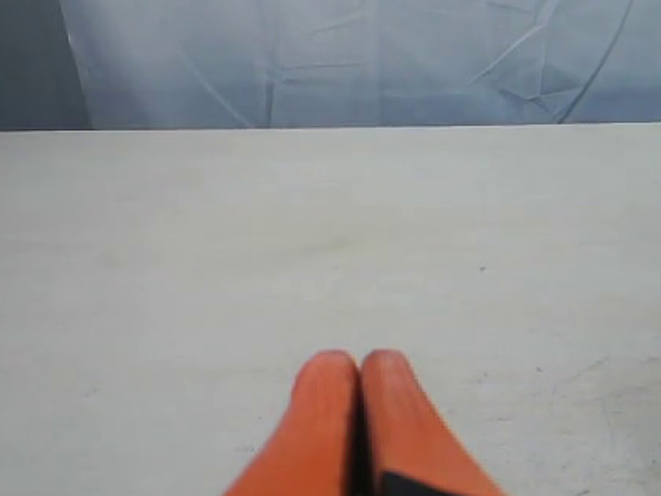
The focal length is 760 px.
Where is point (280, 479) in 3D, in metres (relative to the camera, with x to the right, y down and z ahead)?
(-0.005, 0.024, 0.082)

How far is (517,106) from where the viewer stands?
0.745m

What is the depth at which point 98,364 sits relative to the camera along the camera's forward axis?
1.410 feet

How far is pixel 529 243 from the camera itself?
0.516m

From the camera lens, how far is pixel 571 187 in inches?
22.94

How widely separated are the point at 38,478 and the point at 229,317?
0.137 m

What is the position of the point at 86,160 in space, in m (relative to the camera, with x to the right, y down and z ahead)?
(-0.208, -0.075, 0.658)

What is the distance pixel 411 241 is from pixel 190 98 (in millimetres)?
327

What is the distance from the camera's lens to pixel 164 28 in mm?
711

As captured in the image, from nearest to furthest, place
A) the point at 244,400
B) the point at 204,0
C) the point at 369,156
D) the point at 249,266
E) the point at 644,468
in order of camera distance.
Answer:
the point at 644,468 → the point at 244,400 → the point at 249,266 → the point at 369,156 → the point at 204,0

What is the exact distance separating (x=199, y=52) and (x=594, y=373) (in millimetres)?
483

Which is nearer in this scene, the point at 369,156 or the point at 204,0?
the point at 369,156

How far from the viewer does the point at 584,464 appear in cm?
35.5

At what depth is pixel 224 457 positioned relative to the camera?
36.8 centimetres

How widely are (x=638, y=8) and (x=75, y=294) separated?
0.546 metres

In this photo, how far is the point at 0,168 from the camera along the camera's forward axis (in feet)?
2.130

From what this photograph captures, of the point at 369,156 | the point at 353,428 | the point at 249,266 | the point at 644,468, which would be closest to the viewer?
the point at 353,428

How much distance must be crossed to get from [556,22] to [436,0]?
0.373ft

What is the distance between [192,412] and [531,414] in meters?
0.169

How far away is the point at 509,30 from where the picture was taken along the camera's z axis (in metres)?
0.706

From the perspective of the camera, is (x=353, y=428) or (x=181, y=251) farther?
(x=181, y=251)

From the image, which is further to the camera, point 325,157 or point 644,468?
point 325,157

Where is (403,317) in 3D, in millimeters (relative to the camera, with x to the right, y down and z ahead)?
(43, 41, 453)
